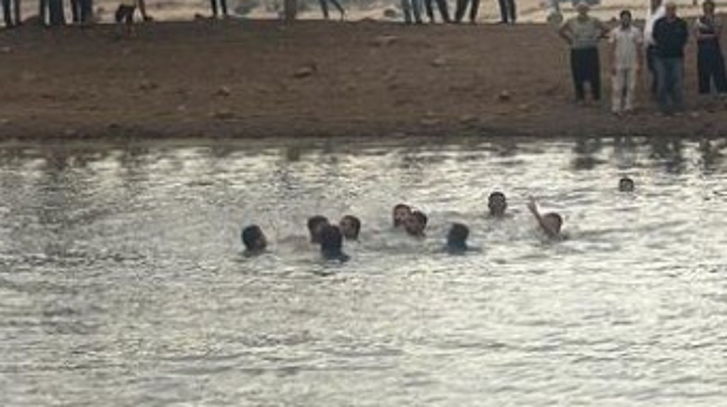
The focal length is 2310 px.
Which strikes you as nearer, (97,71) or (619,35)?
(619,35)

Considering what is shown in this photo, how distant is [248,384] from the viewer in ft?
55.4

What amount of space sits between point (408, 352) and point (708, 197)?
1001 centimetres

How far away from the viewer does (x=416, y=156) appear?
33.0 m

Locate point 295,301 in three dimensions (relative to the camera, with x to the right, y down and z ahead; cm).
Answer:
(-61, 87, 2067)

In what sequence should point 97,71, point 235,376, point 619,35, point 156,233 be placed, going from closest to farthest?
point 235,376 → point 156,233 → point 619,35 → point 97,71

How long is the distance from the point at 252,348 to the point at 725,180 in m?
12.0

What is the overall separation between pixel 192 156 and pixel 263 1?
3055 centimetres

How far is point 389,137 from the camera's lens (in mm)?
35808

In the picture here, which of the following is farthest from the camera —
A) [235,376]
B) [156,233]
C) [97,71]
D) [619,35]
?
[97,71]

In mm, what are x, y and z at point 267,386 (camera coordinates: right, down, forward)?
(-694, 1327, 16778)

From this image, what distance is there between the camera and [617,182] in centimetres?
2881

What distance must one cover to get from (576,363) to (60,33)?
2741 cm

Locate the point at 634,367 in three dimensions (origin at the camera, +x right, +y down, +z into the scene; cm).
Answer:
(201, 122, 1718)

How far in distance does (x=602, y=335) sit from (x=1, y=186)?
544 inches

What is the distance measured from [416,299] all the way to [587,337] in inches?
103

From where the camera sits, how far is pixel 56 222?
26529mm

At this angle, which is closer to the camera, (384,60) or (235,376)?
(235,376)

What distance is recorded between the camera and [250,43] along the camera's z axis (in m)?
42.3

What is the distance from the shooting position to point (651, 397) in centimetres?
1607

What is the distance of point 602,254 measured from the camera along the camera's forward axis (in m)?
23.0

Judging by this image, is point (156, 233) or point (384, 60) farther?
point (384, 60)

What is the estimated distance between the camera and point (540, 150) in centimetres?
3329
